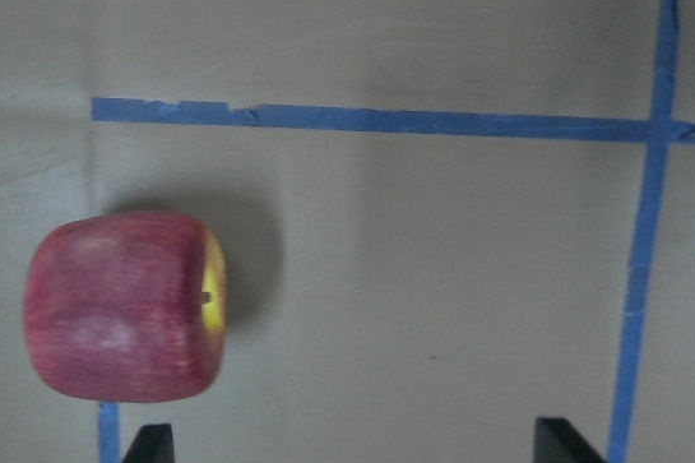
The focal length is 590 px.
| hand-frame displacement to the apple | left: 75 millimeters, up: 28 millimeters and forward: 51 millimeters |
